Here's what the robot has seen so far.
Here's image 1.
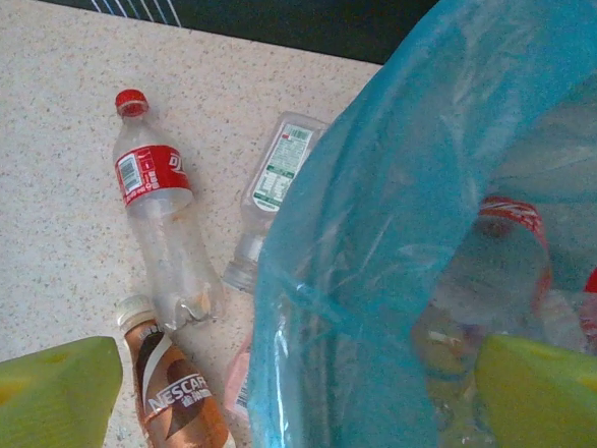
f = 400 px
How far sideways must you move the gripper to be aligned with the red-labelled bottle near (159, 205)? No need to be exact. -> Left 12 cm.
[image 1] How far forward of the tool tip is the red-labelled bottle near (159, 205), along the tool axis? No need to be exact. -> 24 cm.
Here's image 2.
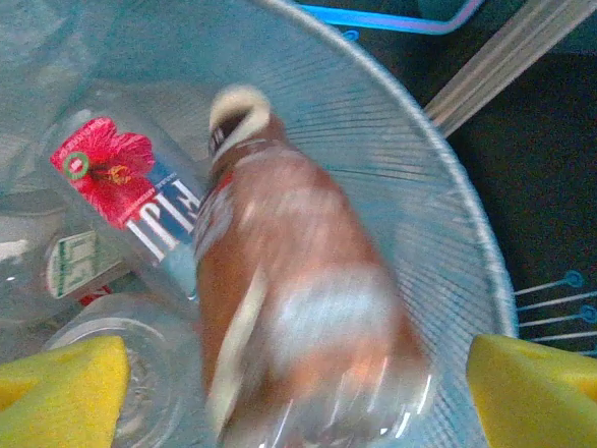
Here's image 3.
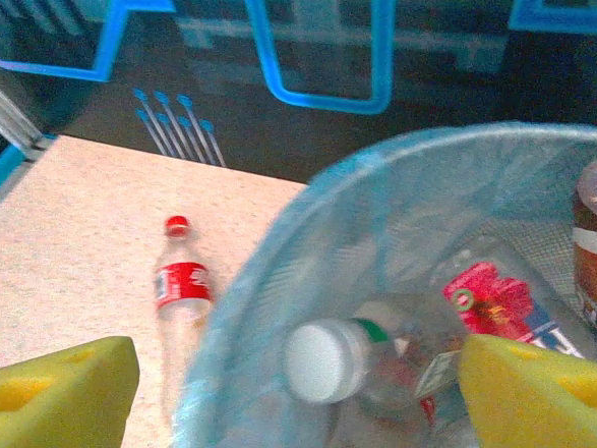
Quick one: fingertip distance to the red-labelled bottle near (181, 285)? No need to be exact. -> 36 cm.
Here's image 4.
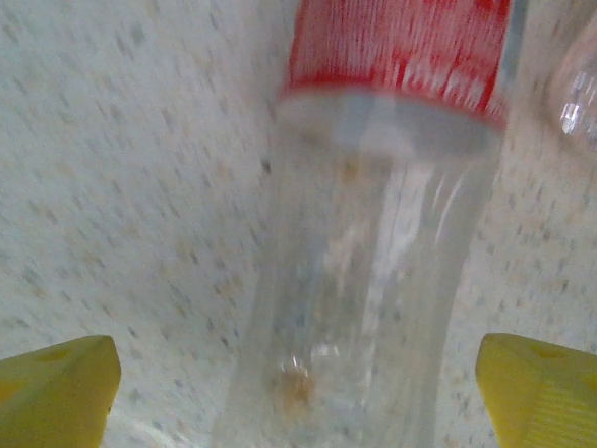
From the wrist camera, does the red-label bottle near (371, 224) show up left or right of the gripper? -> Right.
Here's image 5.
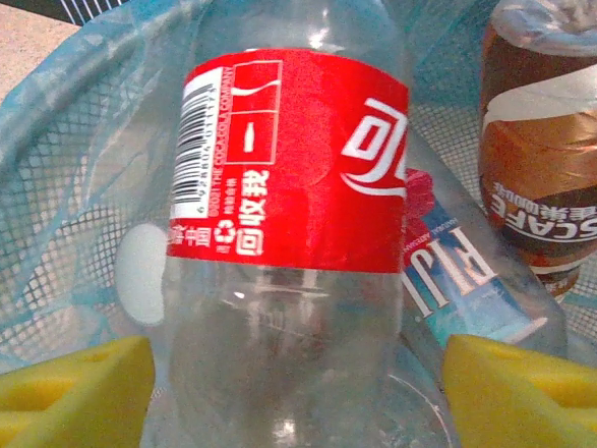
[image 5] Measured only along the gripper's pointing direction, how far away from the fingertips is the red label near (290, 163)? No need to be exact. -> 2 cm.
